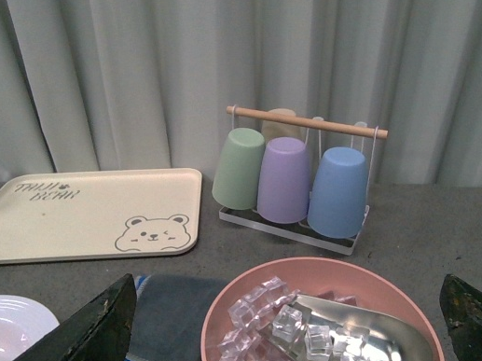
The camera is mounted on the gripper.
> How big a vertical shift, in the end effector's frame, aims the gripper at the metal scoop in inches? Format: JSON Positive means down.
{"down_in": 7.3}
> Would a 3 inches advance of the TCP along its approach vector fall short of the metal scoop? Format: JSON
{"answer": true}
